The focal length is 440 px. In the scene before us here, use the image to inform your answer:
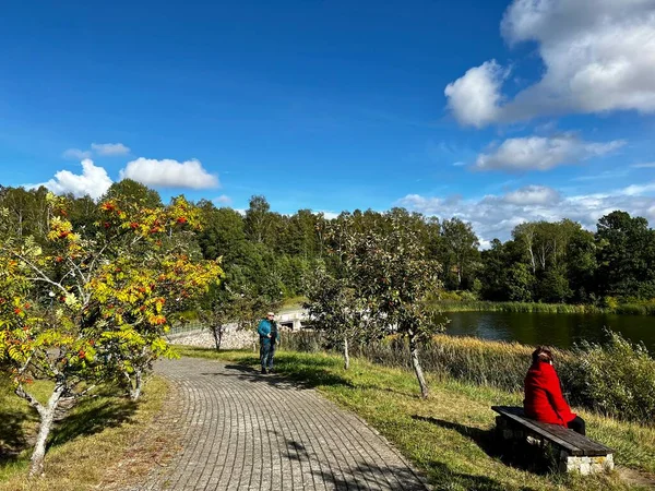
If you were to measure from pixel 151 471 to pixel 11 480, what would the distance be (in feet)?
6.01

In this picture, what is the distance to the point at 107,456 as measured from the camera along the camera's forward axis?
719 cm

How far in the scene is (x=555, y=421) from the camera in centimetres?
693

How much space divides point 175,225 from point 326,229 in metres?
4.55

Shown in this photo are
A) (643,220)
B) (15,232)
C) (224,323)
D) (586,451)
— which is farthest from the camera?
(643,220)

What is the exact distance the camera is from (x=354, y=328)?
1118 centimetres

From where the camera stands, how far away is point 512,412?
7645 mm

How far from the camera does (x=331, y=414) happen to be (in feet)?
31.1

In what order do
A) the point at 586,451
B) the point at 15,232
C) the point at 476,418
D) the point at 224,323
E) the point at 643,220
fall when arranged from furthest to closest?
the point at 643,220 > the point at 224,323 > the point at 476,418 > the point at 15,232 > the point at 586,451

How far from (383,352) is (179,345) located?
17.1m

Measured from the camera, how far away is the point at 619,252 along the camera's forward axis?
59.8m

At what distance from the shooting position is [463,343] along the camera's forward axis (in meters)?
24.2

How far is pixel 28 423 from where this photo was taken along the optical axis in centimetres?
1117

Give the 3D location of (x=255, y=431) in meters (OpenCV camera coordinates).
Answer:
(-1.36, 3.54, 8.30)

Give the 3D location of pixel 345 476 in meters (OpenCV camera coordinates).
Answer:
(0.25, 3.25, 6.13)

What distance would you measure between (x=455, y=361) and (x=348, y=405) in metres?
10.00

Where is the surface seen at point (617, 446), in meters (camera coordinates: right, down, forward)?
(5.15, 3.58, 7.74)

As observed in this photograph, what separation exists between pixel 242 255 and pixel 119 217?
48.8 metres

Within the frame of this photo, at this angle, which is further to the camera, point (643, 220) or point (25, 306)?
point (643, 220)

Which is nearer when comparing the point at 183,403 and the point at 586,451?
the point at 586,451

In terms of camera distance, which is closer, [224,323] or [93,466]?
[93,466]

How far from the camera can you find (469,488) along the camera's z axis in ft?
18.7

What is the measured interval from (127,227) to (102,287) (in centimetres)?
182
